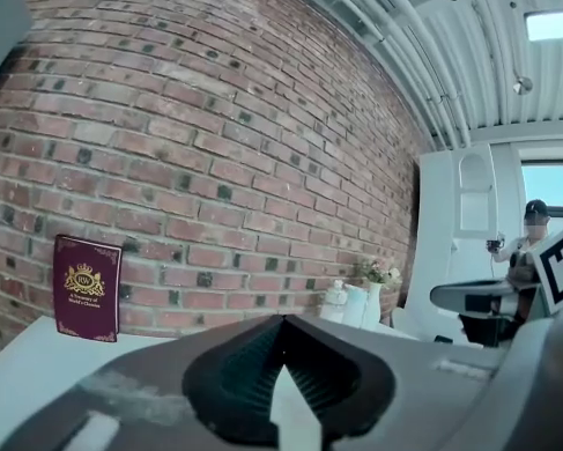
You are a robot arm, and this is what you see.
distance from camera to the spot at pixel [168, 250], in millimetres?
370 mm
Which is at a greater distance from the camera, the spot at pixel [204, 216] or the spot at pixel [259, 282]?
the spot at pixel [259, 282]
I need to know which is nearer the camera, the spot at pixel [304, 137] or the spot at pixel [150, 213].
the spot at pixel [150, 213]
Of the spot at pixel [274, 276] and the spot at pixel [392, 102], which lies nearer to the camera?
the spot at pixel [274, 276]
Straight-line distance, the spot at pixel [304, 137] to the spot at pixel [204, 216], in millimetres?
434 mm
